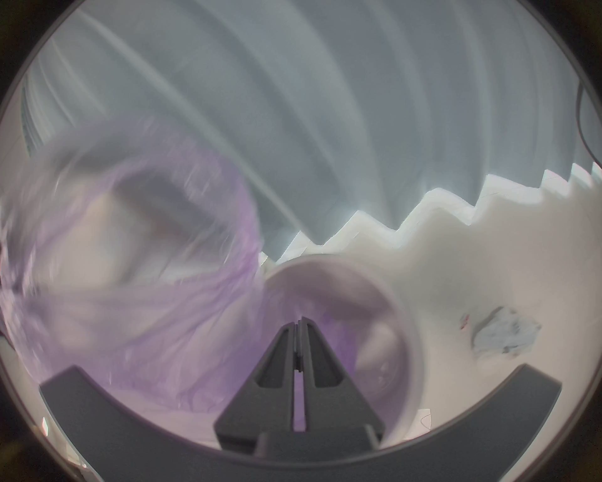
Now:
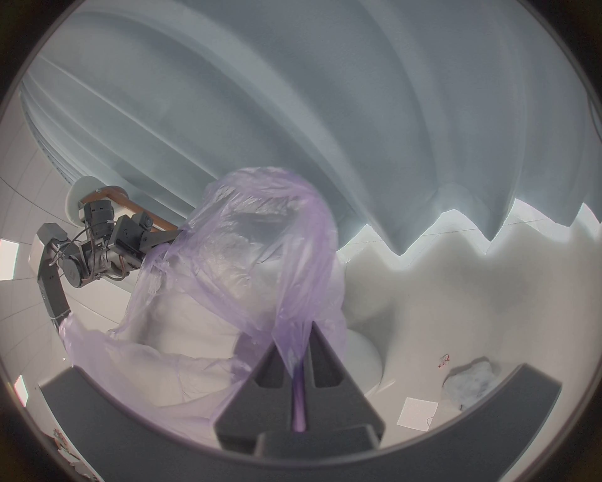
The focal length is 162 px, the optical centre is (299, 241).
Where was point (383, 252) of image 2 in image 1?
[377, 234]
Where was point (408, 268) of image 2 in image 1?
[403, 245]
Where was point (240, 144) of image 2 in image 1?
[248, 112]
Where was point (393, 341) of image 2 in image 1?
[407, 315]
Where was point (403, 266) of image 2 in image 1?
[398, 244]
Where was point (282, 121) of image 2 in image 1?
[291, 97]
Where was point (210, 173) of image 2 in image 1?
[212, 134]
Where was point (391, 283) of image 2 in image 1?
[390, 261]
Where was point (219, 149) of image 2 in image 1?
[227, 113]
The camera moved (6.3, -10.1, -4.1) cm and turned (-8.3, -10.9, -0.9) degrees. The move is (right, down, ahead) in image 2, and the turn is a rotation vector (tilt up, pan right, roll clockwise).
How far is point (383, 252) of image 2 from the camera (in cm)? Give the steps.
Same point in image 1: (377, 234)
Lens distortion: small
Without the rotation = (377, 234) rotated by (8.3, 10.9, 0.9) degrees = (422, 209)
Shift in y = 209 - 252 = -43 px
Pixels from centre = 209 - 241 = -32 px
Depth = (focal length * move down - pixels from centre * move ahead) / shift = (162 * (-10.1) - (-32) * (-4.1)) / (-43) = (-1636.2 - 131.2) / (-43) = -1767.4 / (-43) = 41.1 cm
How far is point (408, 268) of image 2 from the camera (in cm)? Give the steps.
Same point in image 1: (403, 245)
Lens distortion: too large to triangulate
Depth by eye: about 35.1 cm
